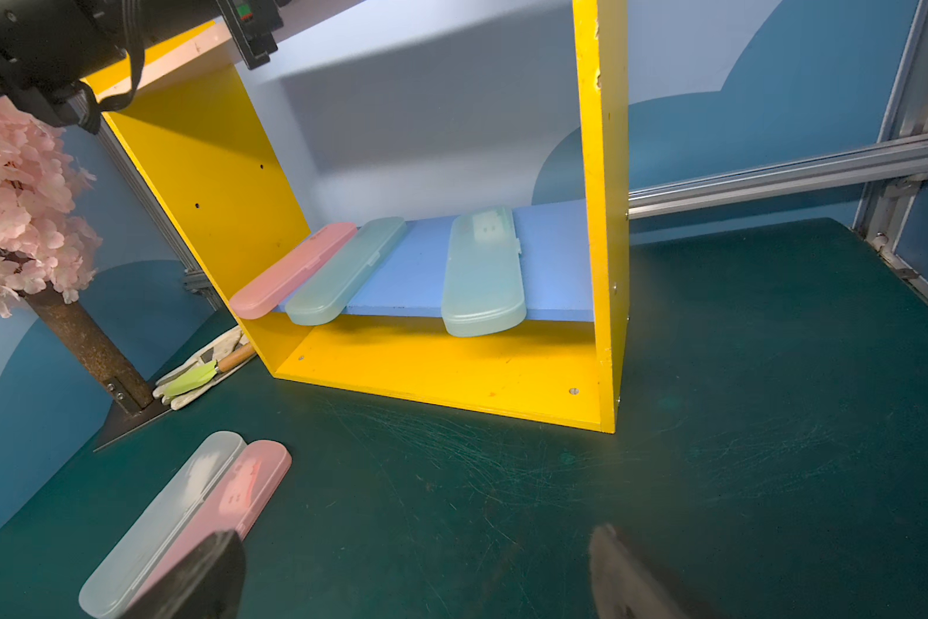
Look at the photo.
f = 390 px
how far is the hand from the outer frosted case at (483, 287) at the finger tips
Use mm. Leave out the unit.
304
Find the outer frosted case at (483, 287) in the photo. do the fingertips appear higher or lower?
lower
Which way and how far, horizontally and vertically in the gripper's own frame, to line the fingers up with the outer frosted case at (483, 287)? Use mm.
65 to the right, 46 down
